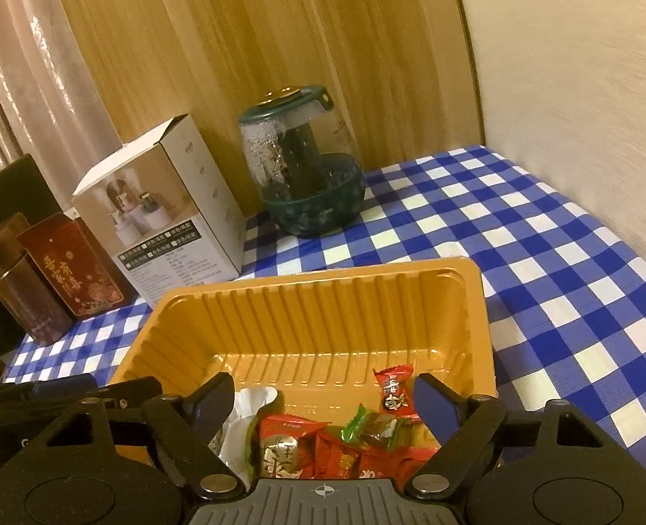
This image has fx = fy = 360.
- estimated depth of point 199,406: 9 centimeters
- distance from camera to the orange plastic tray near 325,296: 27 centimeters
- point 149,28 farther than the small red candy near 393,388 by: 13 centimeters
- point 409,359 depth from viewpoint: 26 centimeters
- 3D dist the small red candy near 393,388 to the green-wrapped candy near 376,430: 3 centimeters
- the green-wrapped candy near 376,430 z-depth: 21 centimeters
